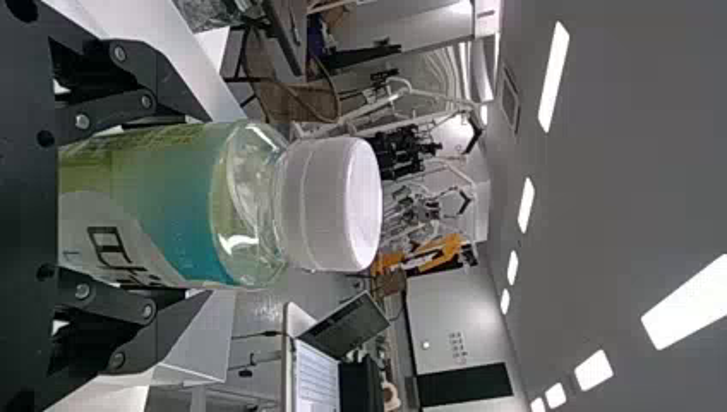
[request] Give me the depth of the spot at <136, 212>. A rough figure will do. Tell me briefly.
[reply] Approximately 5 inches.
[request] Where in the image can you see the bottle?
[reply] <162, 206>
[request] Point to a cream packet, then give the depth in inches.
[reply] I don't see the cream packet anywhere in the frame.
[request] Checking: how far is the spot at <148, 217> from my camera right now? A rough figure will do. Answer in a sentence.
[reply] The camera is 5 inches from the spot at <148, 217>.
